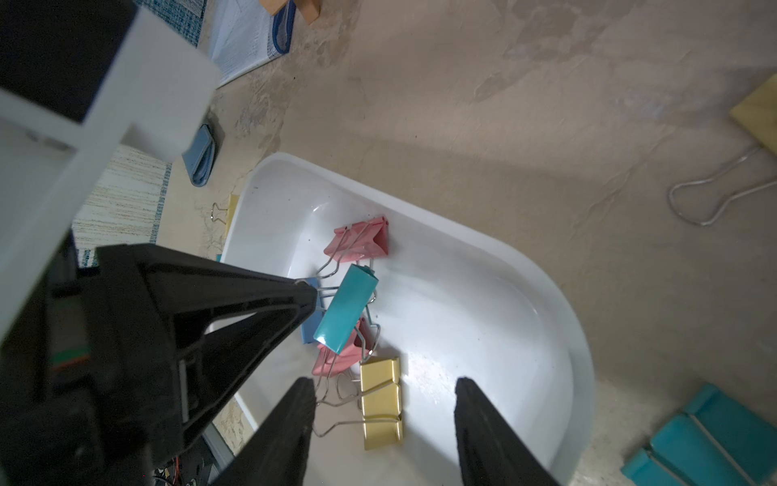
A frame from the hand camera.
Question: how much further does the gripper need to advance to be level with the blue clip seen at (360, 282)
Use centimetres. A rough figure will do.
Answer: 8 cm in the pointing direction.

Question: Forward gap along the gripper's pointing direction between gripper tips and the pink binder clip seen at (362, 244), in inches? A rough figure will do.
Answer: Approx. 5 in.

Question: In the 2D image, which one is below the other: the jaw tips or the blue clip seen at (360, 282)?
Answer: The jaw tips appear below the blue clip seen at (360, 282) in the 2D image.

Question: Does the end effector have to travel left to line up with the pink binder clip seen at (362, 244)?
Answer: yes

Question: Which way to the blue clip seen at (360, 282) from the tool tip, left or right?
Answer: It's left for the blue clip seen at (360, 282).

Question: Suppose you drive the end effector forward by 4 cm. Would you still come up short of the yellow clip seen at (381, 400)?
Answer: yes

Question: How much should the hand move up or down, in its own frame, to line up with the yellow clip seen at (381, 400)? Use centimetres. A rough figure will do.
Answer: Move 9 cm down.

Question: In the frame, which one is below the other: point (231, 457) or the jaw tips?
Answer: Point (231, 457) appears below the jaw tips in the frame.

